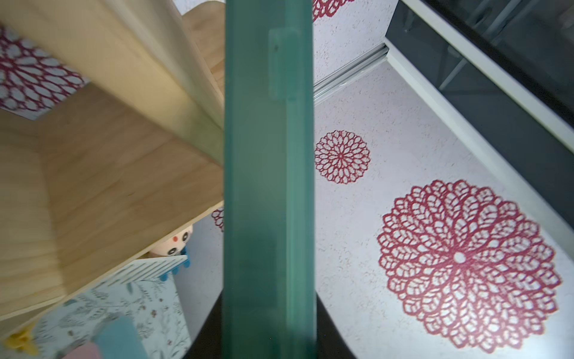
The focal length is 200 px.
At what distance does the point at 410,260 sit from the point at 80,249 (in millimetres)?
677

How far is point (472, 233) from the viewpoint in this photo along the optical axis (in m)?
0.53

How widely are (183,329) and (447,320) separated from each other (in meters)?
0.69

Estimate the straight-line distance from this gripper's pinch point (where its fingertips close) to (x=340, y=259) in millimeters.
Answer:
553

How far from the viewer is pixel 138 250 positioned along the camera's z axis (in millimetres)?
183

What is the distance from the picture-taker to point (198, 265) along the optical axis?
2.194 feet

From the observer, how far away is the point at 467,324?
492mm

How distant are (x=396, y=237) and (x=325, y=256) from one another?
204 millimetres

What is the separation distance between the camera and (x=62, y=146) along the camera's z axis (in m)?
0.23

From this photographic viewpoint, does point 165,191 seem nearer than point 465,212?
Yes

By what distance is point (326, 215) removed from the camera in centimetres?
61.7

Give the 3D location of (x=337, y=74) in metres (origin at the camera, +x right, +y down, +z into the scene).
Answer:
(0.209, -0.313, 0.646)

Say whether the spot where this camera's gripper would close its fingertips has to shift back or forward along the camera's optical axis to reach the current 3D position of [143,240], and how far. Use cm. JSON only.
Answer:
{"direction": "forward", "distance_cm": 8.8}

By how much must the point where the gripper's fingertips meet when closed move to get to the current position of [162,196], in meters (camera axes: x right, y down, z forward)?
(-0.101, -0.035, 0.090)

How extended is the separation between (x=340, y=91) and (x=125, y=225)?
694 mm

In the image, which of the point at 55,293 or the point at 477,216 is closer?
the point at 55,293

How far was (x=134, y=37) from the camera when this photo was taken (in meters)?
0.05

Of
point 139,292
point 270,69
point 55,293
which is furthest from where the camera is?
point 139,292

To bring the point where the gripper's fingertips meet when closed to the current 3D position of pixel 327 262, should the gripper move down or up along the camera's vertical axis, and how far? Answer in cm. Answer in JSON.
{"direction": "down", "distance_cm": 18.2}

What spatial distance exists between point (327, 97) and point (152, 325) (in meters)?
0.78

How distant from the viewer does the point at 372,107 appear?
2.141ft

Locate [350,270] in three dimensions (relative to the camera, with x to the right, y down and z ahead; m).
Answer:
(0.222, 0.247, 0.572)

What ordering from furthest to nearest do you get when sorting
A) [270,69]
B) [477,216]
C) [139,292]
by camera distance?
[477,216] → [139,292] → [270,69]

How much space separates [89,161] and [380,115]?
711 mm

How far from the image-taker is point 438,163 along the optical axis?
582 mm

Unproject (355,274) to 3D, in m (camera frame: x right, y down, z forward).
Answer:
(0.233, 0.257, 0.567)

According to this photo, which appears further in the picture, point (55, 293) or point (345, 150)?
point (345, 150)
